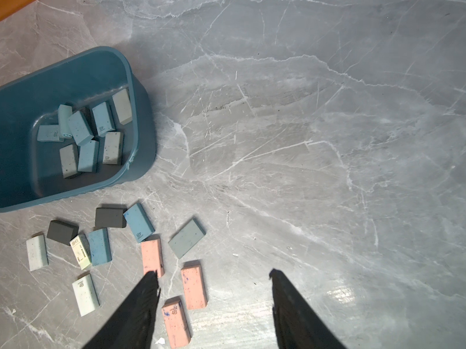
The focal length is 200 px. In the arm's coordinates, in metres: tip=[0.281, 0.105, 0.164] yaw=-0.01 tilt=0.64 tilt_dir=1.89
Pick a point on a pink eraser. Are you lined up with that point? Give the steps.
Pink eraser: at (192, 277)
Spot straight below the gripper: (244, 232)
Gap right in the picture ≈ -0.062 m
Gap up in the picture ≈ -0.052 m
Picture right, in the arm's axes = (cos(yaw), sin(yaw)) = (cos(-0.01), sin(-0.01)) = (1.000, -0.010)
Picture up, in the arm's axes = (-sin(yaw), cos(yaw)) = (0.010, 1.000)
Move = gap right × picture right + gap up × picture up = -0.062 × (1.000, -0.010) + (-0.052) × (0.010, 1.000) = (-0.063, -0.051) m
Target = tip + move = (0.281, 0.105) + (-0.063, -0.051) = (0.218, 0.054) m
Distance to move = √((-0.063)² + (-0.051)²) = 0.081 m
Lined up (within 0.02 m)? 0.081 ≥ 0.02, so no
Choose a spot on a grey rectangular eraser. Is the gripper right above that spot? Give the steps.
Grey rectangular eraser: at (184, 240)
Spot straight below the gripper: (244, 232)
Gap right in the picture ≈ -0.075 m
Gap up in the picture ≈ -0.012 m
Picture right, in the arm's axes = (cos(yaw), sin(yaw)) = (cos(-0.01), sin(-0.01)) = (1.000, -0.010)
Picture up, in the arm's axes = (-sin(yaw), cos(yaw)) = (0.010, 1.000)
Move = gap right × picture right + gap up × picture up = -0.075 × (1.000, -0.010) + (-0.012) × (0.010, 1.000) = (-0.075, -0.011) m
Target = tip + move = (0.281, 0.105) + (-0.075, -0.011) = (0.206, 0.094) m
Distance to move = √((-0.075)² + (-0.011)²) = 0.076 m
Lined up (within 0.02 m)? 0.076 ≥ 0.02, so no
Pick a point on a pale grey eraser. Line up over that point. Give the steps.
Pale grey eraser: at (114, 137)
Spot straight below the gripper: (244, 232)
Gap right in the picture ≈ -0.184 m
Gap up in the picture ≈ 0.118 m
Picture right, in the arm's axes = (cos(yaw), sin(yaw)) = (cos(-0.01), sin(-0.01)) = (1.000, -0.010)
Picture up, in the arm's axes = (-sin(yaw), cos(yaw)) = (0.010, 1.000)
Move = gap right × picture right + gap up × picture up = -0.184 × (1.000, -0.010) + 0.118 × (0.010, 1.000) = (-0.183, 0.120) m
Target = tip + move = (0.281, 0.105) + (-0.183, 0.120) = (0.098, 0.225) m
Distance to move = √((-0.183)² + 0.120²) = 0.219 m
Lined up to begin with (within 0.02 m)? 0.219 ≥ 0.02, so no
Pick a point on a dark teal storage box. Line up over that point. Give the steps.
Dark teal storage box: at (19, 178)
Spot straight below the gripper: (244, 232)
Gap right in the picture ≈ -0.343 m
Gap up in the picture ≈ 0.063 m
Picture right, in the arm's axes = (cos(yaw), sin(yaw)) = (cos(-0.01), sin(-0.01)) = (1.000, -0.010)
Picture up, in the arm's axes = (-sin(yaw), cos(yaw)) = (0.010, 1.000)
Move = gap right × picture right + gap up × picture up = -0.343 × (1.000, -0.010) + 0.063 × (0.010, 1.000) = (-0.342, 0.066) m
Target = tip + move = (0.281, 0.105) + (-0.342, 0.066) = (-0.061, 0.171) m
Distance to move = √((-0.342)² + 0.066²) = 0.348 m
Lined up to begin with (within 0.02 m)? 0.348 ≥ 0.02, so no
